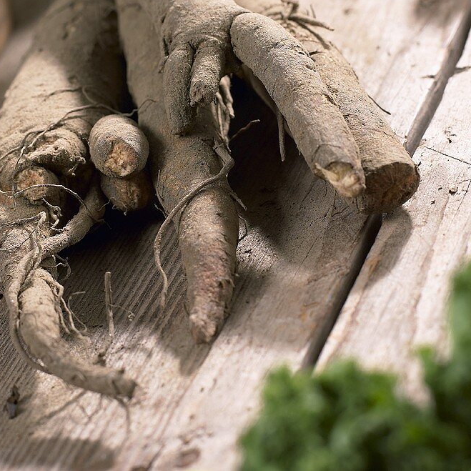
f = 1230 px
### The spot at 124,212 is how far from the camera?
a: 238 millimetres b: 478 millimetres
b

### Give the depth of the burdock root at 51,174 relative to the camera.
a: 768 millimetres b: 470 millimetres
b

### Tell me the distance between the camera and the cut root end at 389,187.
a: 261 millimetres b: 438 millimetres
b

